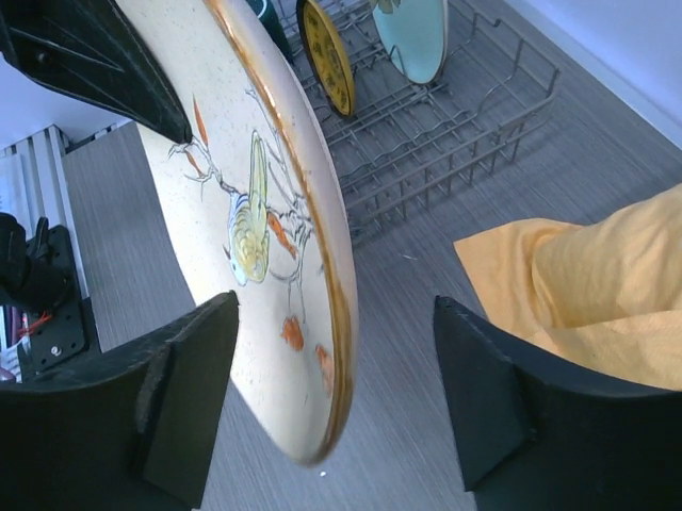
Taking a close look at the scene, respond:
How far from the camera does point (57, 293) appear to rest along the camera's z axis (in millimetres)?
512

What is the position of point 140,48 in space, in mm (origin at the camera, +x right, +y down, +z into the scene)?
(-85, -86, 173)

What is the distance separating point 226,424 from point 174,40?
1.257 ft

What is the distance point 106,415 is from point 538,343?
0.40 meters

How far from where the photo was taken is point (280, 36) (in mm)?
584

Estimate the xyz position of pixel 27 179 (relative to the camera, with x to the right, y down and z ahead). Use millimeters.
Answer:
(-488, -117, 639)

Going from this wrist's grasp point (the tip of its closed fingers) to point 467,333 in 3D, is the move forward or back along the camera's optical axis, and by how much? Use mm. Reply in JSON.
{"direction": "back", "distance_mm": 39}

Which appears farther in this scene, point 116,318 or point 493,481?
point 116,318

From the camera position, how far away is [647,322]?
0.27m

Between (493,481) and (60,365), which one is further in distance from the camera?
(60,365)

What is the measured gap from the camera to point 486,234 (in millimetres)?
461

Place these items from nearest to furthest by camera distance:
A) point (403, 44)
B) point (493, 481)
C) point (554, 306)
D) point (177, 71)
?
point (493, 481), point (177, 71), point (554, 306), point (403, 44)

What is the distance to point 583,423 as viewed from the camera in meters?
0.06

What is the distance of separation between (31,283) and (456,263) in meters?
0.49

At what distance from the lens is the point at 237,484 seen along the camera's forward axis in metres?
0.41

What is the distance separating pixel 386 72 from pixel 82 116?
510 mm

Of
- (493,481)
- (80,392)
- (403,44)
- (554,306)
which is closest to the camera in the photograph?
(80,392)

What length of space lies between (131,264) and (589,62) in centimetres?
65.3

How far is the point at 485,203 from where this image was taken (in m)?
0.48

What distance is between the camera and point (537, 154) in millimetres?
492

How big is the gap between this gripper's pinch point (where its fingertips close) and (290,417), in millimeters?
55

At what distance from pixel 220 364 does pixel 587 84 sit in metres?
0.58

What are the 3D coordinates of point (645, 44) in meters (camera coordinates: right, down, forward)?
(0.357, -0.249, 0.487)

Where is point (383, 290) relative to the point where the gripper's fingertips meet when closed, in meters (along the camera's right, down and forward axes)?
(0.047, 0.021, 0.312)

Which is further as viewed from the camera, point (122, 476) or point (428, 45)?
point (428, 45)

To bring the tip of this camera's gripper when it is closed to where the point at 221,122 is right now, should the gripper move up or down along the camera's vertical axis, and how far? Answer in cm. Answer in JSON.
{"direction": "up", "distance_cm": 6.8}

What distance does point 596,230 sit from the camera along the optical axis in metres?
0.36
